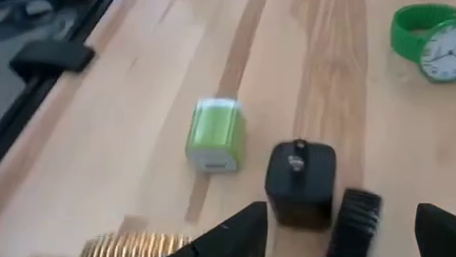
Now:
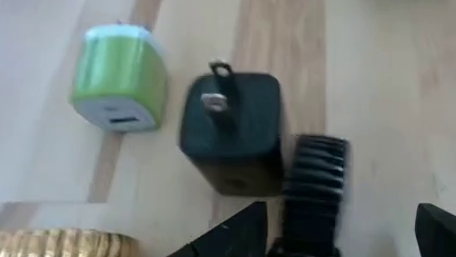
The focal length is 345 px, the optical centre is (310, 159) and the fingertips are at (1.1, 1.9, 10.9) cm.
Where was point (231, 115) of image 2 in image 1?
[302, 172]
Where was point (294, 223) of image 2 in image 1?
[336, 251]
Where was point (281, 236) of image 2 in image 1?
out of view
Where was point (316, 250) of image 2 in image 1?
out of view
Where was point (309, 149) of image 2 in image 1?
[352, 199]
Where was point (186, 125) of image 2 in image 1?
[270, 175]
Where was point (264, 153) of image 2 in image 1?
[321, 200]
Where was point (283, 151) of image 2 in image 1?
[333, 200]
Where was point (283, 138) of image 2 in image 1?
[334, 191]
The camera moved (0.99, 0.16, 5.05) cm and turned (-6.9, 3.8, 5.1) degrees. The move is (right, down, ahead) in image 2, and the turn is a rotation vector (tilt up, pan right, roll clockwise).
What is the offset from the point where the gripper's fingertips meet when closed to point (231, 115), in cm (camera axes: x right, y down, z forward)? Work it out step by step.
Same point in image 1: (302, 172)
Lens distortion: small
With the camera's turn undone = (302, 172) rotated by (6.9, -3.8, -5.1) degrees = (278, 132)
Parallax in x = 278 - 231 = 47 px
Pixels from centre = 278 - 310 = -32 px
Depth = (focal length × move right - pixels from centre × move ahead) / parallax = (345 × 0.99 - (-32) × 5.05) / 47 = (341.55 - (-161.6)) / 47 = 503.15 / 47 = 10.7 cm
Right of the camera = (x - centre x) × depth / focal length = (231 - 310) × 10.7 / 345 = -2.5 cm
Down from the camera = (y - centre y) × depth / focal length = (115 - 159) × 10.7 / 345 = -1.4 cm
From the fingertips = (right, down, depth) - fingertips = (-2.5, -1.4, 10.7) - (1.1, 1.9, 10.9) = (-3.6, -3.3, -0.2) cm
Is that point where the fingertips would close? no
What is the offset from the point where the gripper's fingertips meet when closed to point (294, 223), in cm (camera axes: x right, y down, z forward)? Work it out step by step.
Same point in image 1: (336, 251)
Lens distortion: small
With the camera's turn undone = (336, 251) rotated by (6.9, -3.8, -5.1) degrees = (319, 206)
Parallax in x = 319 - 294 = 25 px
Pixels from centre = 319 - 310 = 9 px
Depth = (focal length × move right - pixels from centre × move ahead) / parallax = (345 × 0.99 - 9 × 5.05) / 25 = (341.55 - 45.45) / 25 = 296.1 / 25 = 11.8 cm
Right of the camera = (x - centre x) × depth / focal length = (294 - 310) × 11.8 / 345 = -0.5 cm
Down from the camera = (y - centre y) × depth / focal length = (223 - 159) × 11.8 / 345 = 2.2 cm
From the fingertips = (right, down, depth) - fingertips = (-0.5, 2.2, 11.8) - (1.1, 1.9, 10.9) = (-1.6, 0.3, 0.9) cm
Is that point where the fingertips would close? maybe
